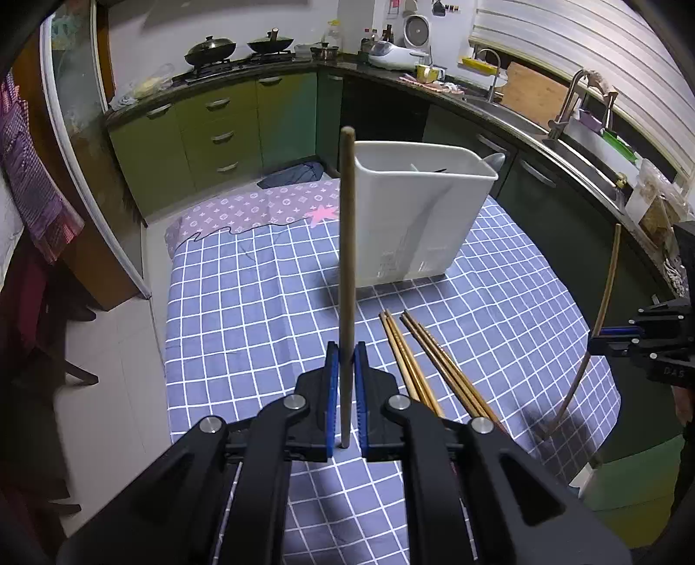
1. Please give distance of pixel (x=249, y=124) from the white utensil holder at (x=416, y=217).
Around 153.7 centimetres
2. Please give distance of pixel (x=137, y=437) from pixel (x=245, y=95).
Around 176.0 centimetres
3. Please give distance of pixel (x=219, y=369) from pixel (x=335, y=265).
Around 18.7 centimetres
4. Please give distance of pixel (x=224, y=124) from pixel (x=390, y=97).
Around 93.5 centimetres
